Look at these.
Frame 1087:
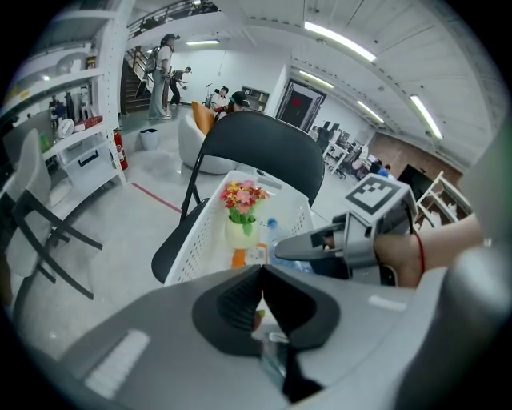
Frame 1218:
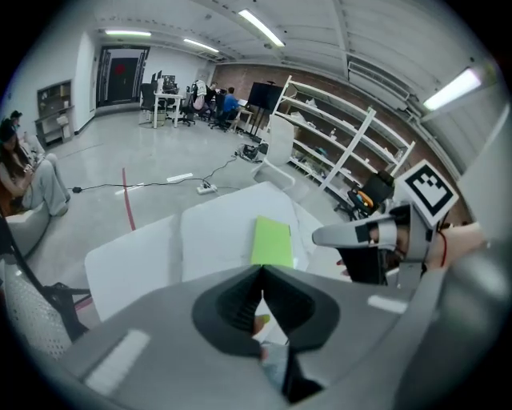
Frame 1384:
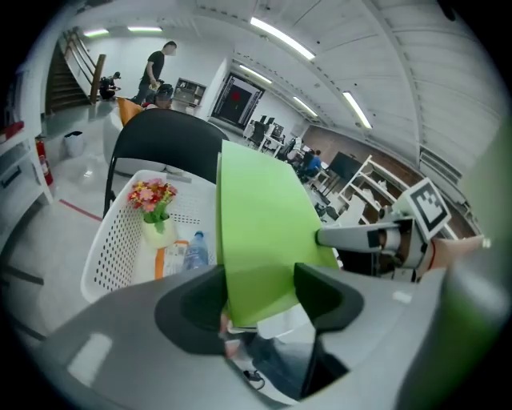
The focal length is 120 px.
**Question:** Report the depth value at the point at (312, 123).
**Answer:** 5.21m from the camera.

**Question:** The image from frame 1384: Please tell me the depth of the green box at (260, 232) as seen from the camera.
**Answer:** Close to 0.10m.

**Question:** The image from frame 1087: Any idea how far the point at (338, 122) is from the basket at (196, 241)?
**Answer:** Approximately 6.55m.

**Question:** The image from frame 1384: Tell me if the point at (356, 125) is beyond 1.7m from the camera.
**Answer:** Yes.

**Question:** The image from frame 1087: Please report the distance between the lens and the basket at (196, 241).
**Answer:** The basket at (196, 241) sits about 0.20m away.

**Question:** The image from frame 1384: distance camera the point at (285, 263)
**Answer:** 0.10m, roughly.

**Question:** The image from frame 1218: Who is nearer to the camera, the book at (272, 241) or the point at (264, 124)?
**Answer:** Closer: the book at (272, 241)

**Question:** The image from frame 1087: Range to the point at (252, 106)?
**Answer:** I'd estimate 3.05m.

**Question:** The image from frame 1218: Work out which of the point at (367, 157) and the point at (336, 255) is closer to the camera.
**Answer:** The point at (336, 255).

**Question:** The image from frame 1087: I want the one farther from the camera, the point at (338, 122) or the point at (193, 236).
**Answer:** the point at (338, 122)

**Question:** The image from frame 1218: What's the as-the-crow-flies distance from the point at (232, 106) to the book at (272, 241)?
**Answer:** I'd say 3.75m.

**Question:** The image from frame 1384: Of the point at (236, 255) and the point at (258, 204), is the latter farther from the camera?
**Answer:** Yes.

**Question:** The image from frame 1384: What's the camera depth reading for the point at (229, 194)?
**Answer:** Close to 0.11m.

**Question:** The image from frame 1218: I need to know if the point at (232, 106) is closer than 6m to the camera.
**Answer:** Yes.

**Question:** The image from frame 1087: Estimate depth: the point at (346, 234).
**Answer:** Approximately 0.10m.

